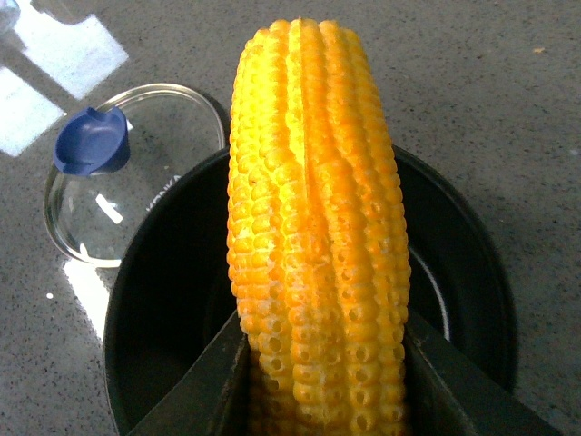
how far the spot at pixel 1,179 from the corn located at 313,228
36.3 centimeters

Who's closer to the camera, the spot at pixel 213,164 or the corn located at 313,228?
the corn located at 313,228

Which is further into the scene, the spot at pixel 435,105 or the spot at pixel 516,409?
the spot at pixel 435,105

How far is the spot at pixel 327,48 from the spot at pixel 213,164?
8.3 centimeters

